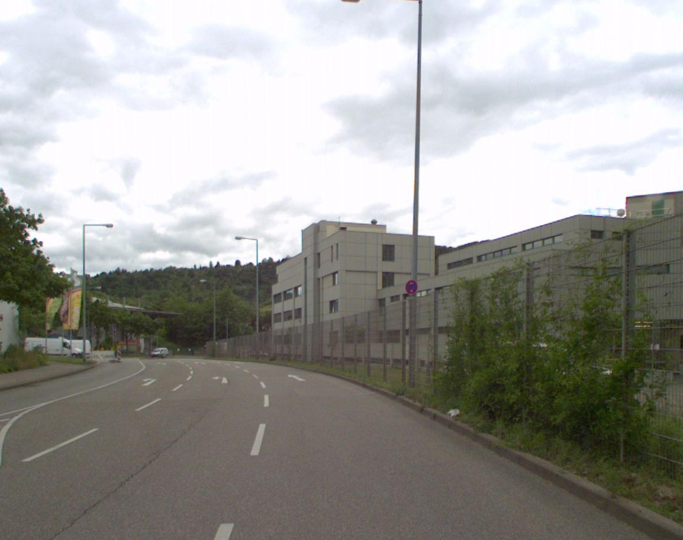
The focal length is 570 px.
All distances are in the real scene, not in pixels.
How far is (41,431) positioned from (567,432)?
29.6 ft

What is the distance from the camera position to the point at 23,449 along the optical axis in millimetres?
8223

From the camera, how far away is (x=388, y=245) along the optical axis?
75.4 meters

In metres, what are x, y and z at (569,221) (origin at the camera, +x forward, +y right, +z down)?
(49.60, 18.82, -3.71)

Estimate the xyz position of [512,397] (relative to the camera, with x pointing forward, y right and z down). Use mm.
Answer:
(8387, 2483, 1853)

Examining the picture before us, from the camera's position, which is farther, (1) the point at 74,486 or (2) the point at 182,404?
(2) the point at 182,404

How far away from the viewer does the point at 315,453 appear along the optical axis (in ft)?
25.6

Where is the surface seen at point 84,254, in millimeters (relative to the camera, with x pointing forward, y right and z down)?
(46277, -21038, -1158)

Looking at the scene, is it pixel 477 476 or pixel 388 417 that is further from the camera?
pixel 388 417

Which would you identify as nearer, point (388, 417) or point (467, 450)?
point (467, 450)

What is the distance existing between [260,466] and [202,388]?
13.9 m

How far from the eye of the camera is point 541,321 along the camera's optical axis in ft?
26.3

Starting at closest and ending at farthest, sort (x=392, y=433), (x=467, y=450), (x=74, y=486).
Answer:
(x=74, y=486)
(x=467, y=450)
(x=392, y=433)

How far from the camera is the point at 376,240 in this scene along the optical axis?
74.9m

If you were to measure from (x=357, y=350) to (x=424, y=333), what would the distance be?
9444 mm

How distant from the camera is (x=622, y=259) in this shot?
6242 millimetres

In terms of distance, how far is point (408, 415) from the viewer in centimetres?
1172

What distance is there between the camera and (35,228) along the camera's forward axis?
34080 millimetres

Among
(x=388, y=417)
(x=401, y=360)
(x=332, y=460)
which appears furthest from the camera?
(x=401, y=360)

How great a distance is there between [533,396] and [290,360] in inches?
1322

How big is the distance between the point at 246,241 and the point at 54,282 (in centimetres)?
2373

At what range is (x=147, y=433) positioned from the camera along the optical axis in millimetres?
9764

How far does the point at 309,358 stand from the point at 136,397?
17954 millimetres
